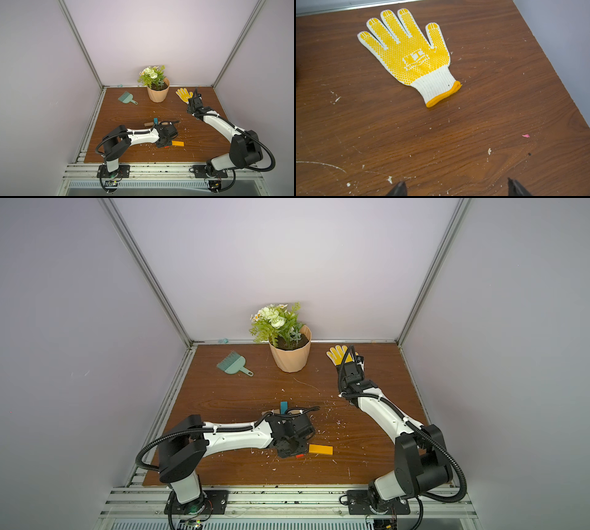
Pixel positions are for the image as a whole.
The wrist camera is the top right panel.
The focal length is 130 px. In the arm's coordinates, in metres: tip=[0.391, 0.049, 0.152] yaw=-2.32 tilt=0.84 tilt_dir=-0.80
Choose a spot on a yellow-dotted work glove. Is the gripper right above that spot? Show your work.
Yellow-dotted work glove: at (409, 53)
Going straight down, the gripper lands at: (448, 177)
Gap right in the picture ≈ -0.085 m
Gap up in the picture ≈ 0.212 m
Picture right, in the arm's axes = (cos(yaw), sin(yaw)) = (cos(-2.32), sin(-2.32)) = (-0.681, -0.732)
Picture up, in the arm's axes = (-sin(yaw), cos(yaw)) = (0.732, -0.681)
Move = gap right × picture right + gap up × picture up = -0.085 × (-0.681, -0.732) + 0.212 × (0.732, -0.681) = (0.213, -0.082) m
Goal = tip + move = (0.391, 0.049) + (0.213, -0.082) = (0.604, -0.033) m
Distance to move = √(0.213² + (-0.082)²) = 0.228 m
Lined up (within 0.02 m)? 0.228 ≥ 0.02, so no
